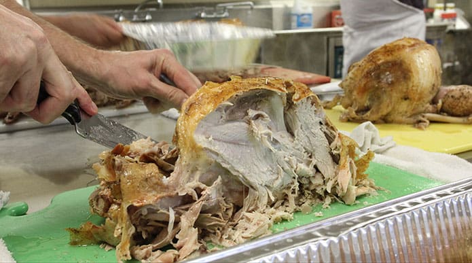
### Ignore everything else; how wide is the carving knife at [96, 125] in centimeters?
3.6 cm.

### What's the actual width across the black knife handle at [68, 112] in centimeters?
2.5 cm.

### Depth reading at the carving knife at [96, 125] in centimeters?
96.7 cm.

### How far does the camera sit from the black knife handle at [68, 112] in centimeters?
91.4 cm.

